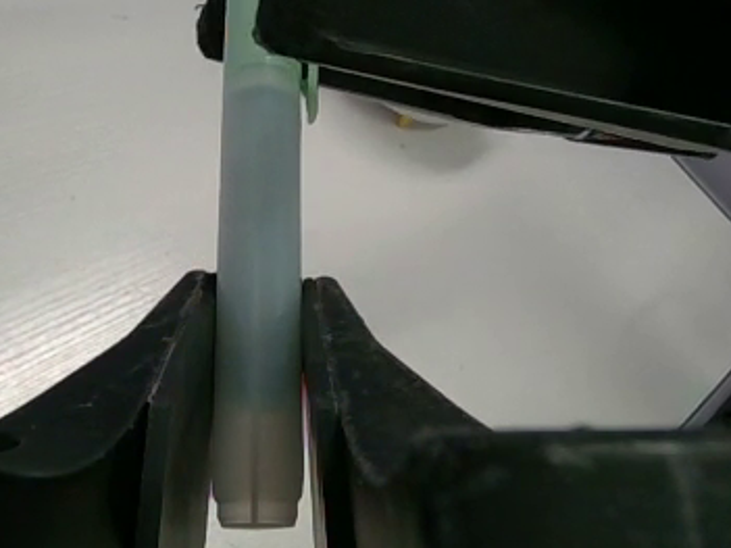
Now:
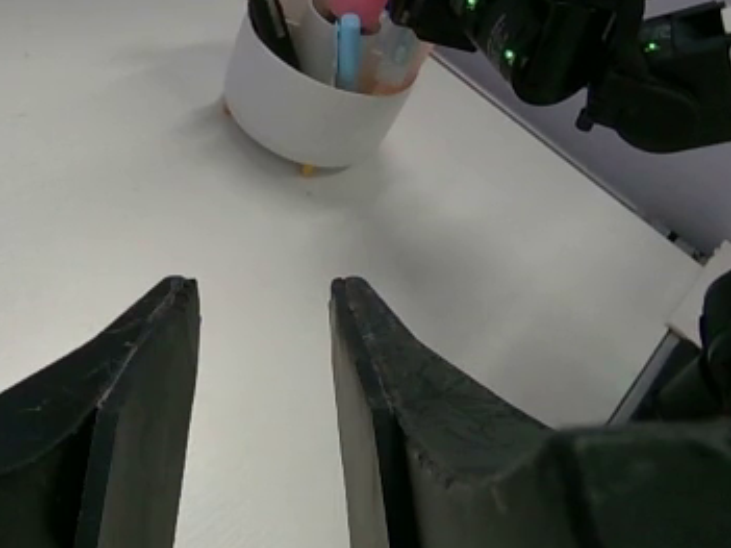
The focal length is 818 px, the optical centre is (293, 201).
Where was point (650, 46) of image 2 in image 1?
moved
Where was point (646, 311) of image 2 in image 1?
[730, 328]
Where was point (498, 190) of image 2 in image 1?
[596, 175]
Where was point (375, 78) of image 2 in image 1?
hidden
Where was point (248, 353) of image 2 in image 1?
hidden
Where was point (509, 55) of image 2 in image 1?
moved
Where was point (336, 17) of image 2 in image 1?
out of view
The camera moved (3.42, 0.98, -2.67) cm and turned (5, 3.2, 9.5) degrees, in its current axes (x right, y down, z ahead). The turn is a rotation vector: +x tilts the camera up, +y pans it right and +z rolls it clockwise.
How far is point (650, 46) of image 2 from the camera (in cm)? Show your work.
Same point in image 1: it moved, so can't triangulate
Estimated depth ≈ 43.7 cm
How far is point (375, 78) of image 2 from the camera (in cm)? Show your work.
Same point in image 1: hidden, so can't triangulate
Estimated depth ≈ 65.7 cm
